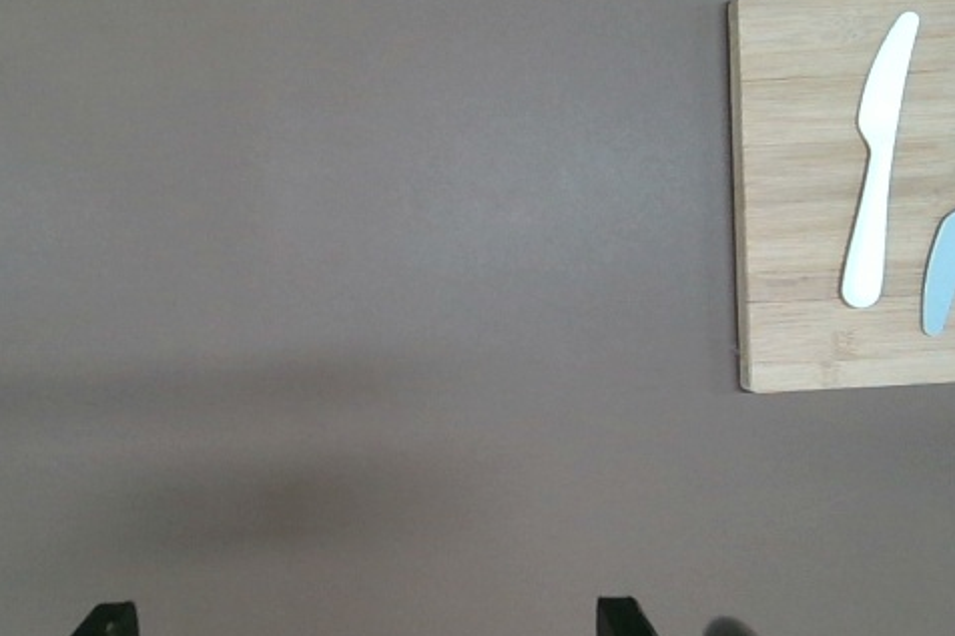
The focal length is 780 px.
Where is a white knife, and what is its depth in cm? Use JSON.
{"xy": [883, 93], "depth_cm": 45.1}
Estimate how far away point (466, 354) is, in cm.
48.2
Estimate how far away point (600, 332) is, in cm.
48.0
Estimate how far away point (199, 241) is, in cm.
48.0
